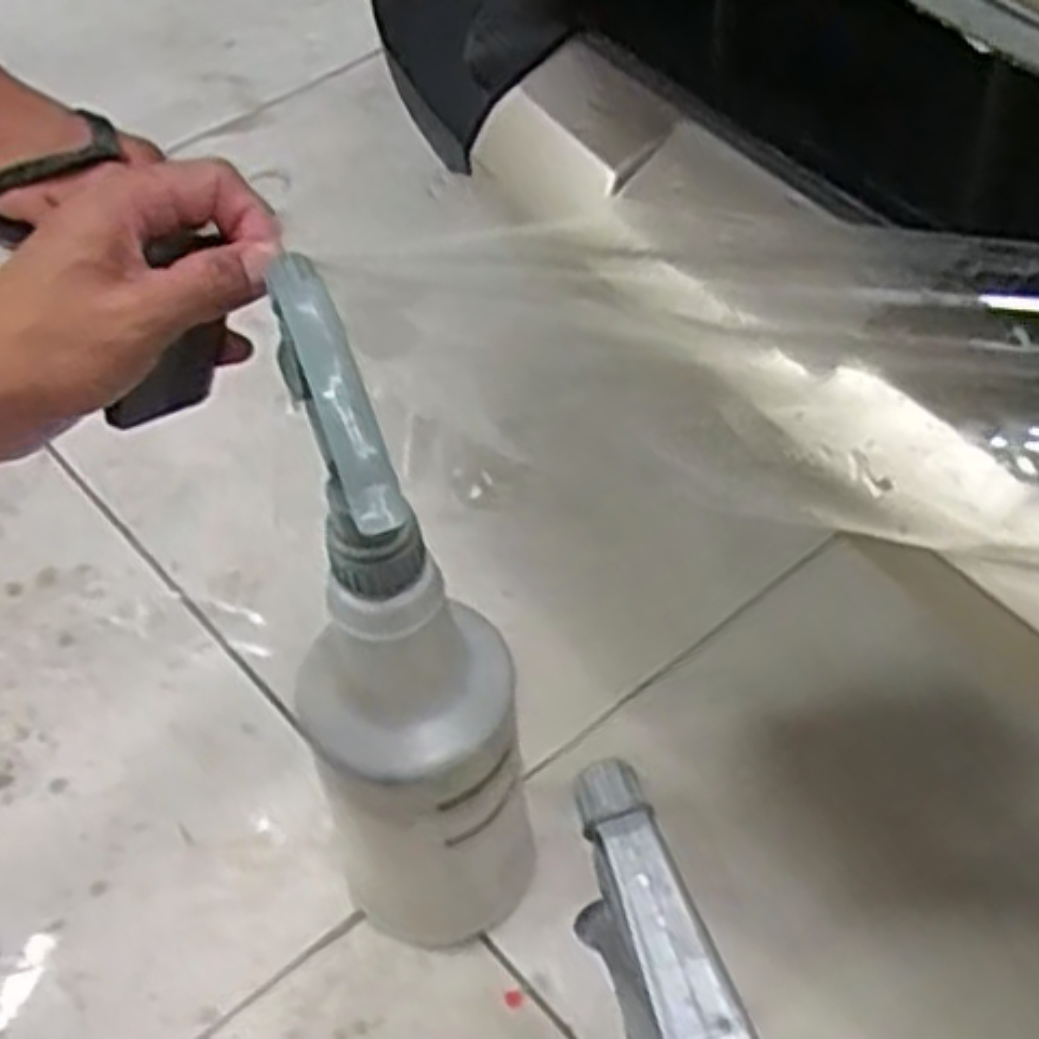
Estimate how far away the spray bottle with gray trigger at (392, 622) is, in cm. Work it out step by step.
Endpoints: (305, 258), (380, 930)
Actual size ≈ 26.1 cm
Size in the image = √((380 - 305)² + (930 - 258)²) = 676 px
Focal length ≈ 1340 px
Depth = focal length × actual size / size in the image = 1340 × 26.1 / 676 = 51.7 cm
